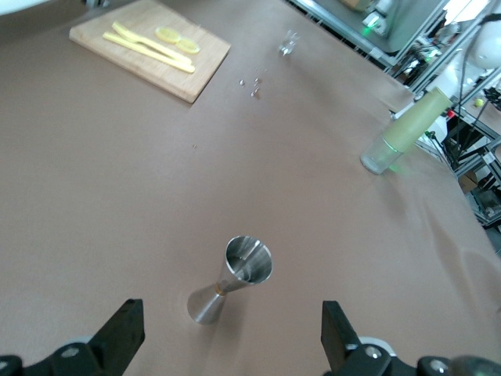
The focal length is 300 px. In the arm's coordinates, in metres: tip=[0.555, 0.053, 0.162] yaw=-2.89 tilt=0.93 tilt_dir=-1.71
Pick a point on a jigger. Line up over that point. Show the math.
Jigger: at (247, 265)
Going straight down, the gripper lands at: (159, 374)
Error right in the image ≈ 0.050 m
Error up in the image ≈ 0.080 m
Image right, in the arm's axes = (cos(yaw), sin(yaw)) = (cos(-2.89), sin(-2.89)) = (-0.969, -0.249)
Image up, in the arm's axes = (-sin(yaw), cos(yaw)) = (0.249, -0.969)
Move = error right × image right + error up × image up = 0.050 × (-0.969, -0.249) + 0.080 × (0.249, -0.969) = (-0.029, -0.090) m
Goal = tip + move = (0.555, 0.053) + (-0.029, -0.090) = (0.526, -0.037) m
Length of the move = √((-0.029)² + (-0.090)²) = 0.095 m
Already lined up (within 0.02 m)? 0.095 ≥ 0.02, so no
